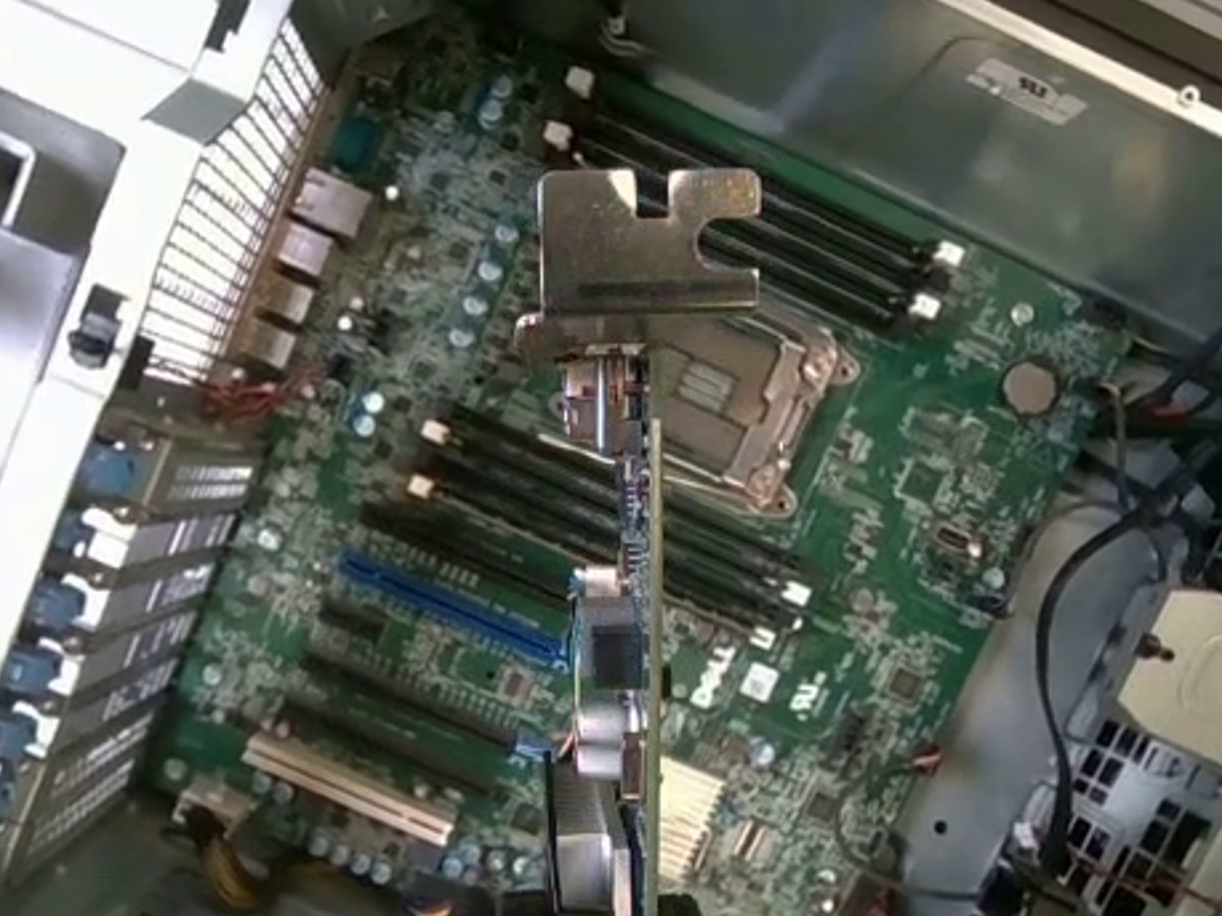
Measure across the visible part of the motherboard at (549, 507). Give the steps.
True span ≈ 28.9 cm
Edges: (277, 385), (960, 692)
Span in pixels = √((960 - 277)² + (692 - 385)²) = 749 px
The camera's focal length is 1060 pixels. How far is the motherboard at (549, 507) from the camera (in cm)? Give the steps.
Distance = focal length · true span / span in pixels = 1060 · 28.9 / 749 = 40.9 cm
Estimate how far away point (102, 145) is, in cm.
40.5
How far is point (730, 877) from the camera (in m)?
0.423
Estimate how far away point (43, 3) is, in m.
0.402
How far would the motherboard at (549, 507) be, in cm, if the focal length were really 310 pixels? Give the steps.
Distance = focal length · true span / span in pixels = 310 · 28.9 / 749 = 12.0 cm
